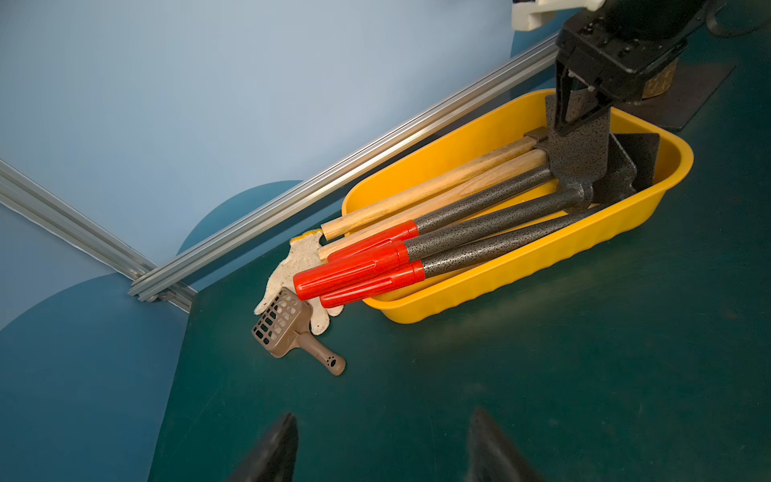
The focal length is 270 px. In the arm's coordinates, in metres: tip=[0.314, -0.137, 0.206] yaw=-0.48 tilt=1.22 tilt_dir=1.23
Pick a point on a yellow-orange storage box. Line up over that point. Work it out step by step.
Yellow-orange storage box: at (542, 258)
Where the gripper would land: (462, 474)
Error right in the picture ≈ 0.119 m
Error up in the picture ≈ 0.157 m
Picture right, in the arm's axes = (cos(yaw), sin(yaw)) = (cos(-0.48), sin(-0.48)) = (0.887, -0.462)
Picture up, in the arm's axes = (-sin(yaw), cos(yaw)) = (0.462, 0.887)
Move = error right × picture right + error up × picture up = 0.119 × (0.887, -0.462) + 0.157 × (0.462, 0.887) = (0.178, 0.084) m
New position = tip + move = (0.314, -0.137) + (0.178, 0.084) = (0.492, -0.053) m
Length of the move = √(0.178² + 0.084²) = 0.197 m
Lined up to begin with (within 0.02 m)? 0.197 ≥ 0.02, so no
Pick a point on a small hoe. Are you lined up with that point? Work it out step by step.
Small hoe: at (480, 227)
Where the gripper would land: (462, 474)
Error right in the picture ≈ 0.069 m
Error up in the picture ≈ 0.185 m
Picture right, in the arm's axes = (cos(yaw), sin(yaw)) = (cos(-0.48), sin(-0.48)) = (0.887, -0.462)
Picture up, in the arm's axes = (-sin(yaw), cos(yaw)) = (0.462, 0.887)
Move = error right × picture right + error up × picture up = 0.069 × (0.887, -0.462) + 0.185 × (0.462, 0.887) = (0.147, 0.132) m
New position = tip + move = (0.314, -0.137) + (0.147, 0.132) = (0.461, -0.005) m
Length of the move = √(0.147² + 0.132²) = 0.198 m
Lined up (within 0.02 m)? 0.198 ≥ 0.02, so no
